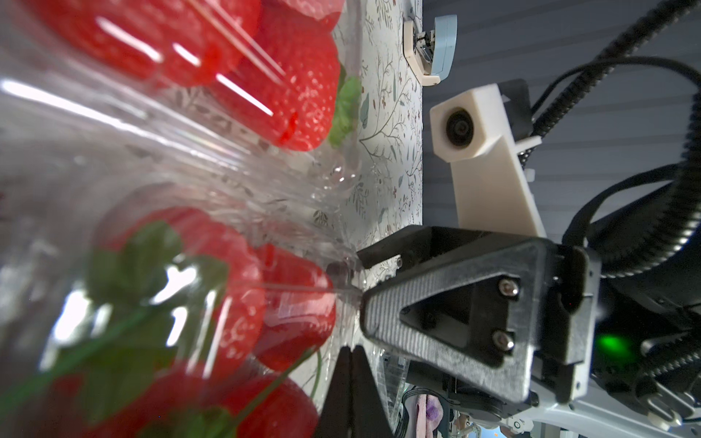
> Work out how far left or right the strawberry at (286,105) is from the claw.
22 millimetres to the left
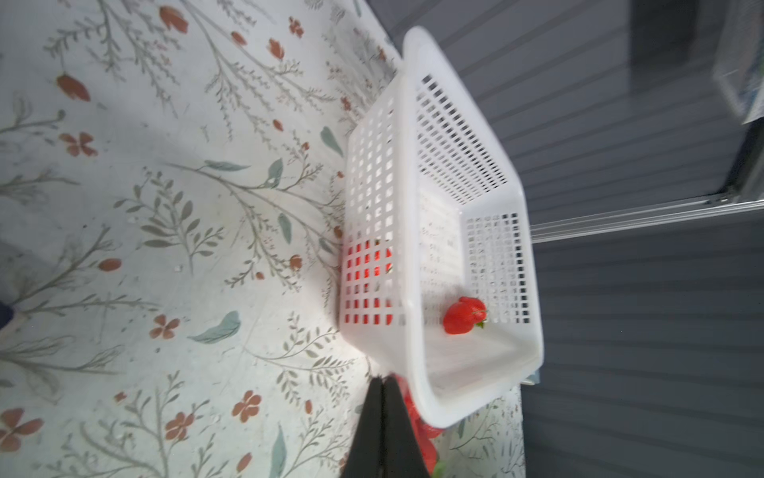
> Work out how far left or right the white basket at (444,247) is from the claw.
97 millimetres to the right
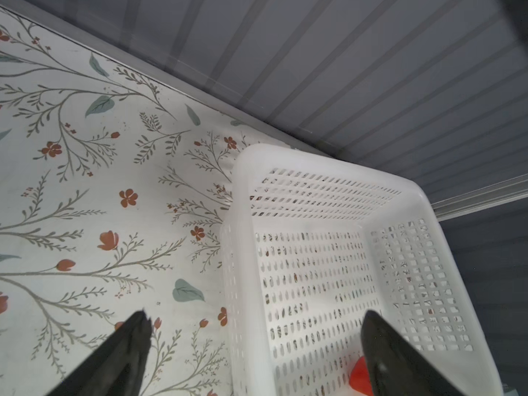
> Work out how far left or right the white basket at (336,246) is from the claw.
123 millimetres to the right
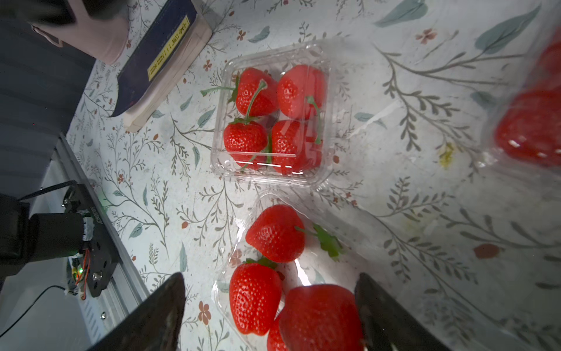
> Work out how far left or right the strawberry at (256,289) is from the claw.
12 millimetres to the left
